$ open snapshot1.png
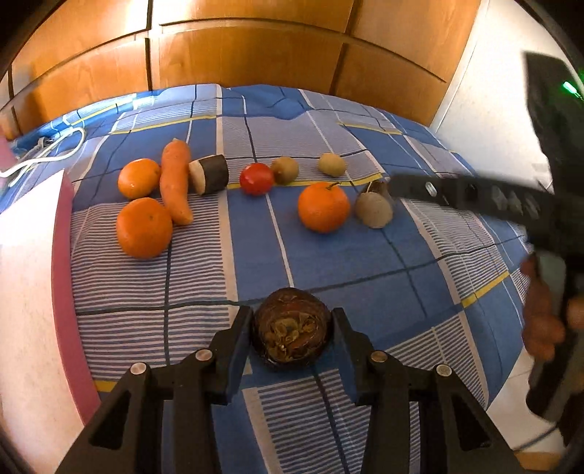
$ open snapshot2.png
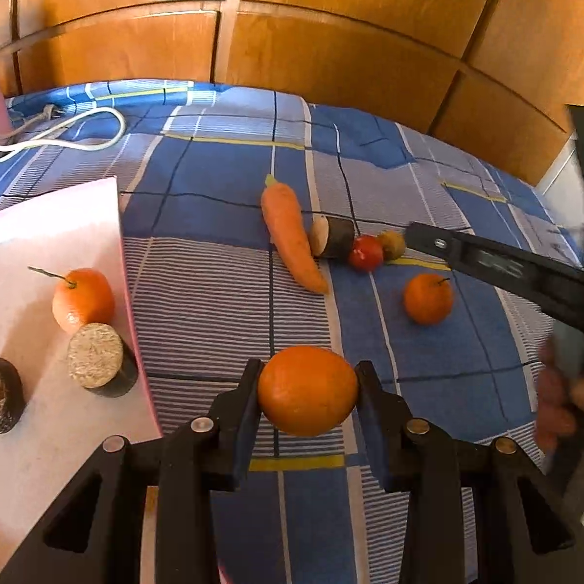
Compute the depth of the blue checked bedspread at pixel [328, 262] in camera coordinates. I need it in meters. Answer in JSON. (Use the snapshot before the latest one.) {"value_m": 0.157}
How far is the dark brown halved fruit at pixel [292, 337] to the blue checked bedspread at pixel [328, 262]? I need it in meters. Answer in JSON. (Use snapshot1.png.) {"value_m": 0.073}
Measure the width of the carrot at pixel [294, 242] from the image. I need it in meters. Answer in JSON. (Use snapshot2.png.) {"value_m": 0.026}
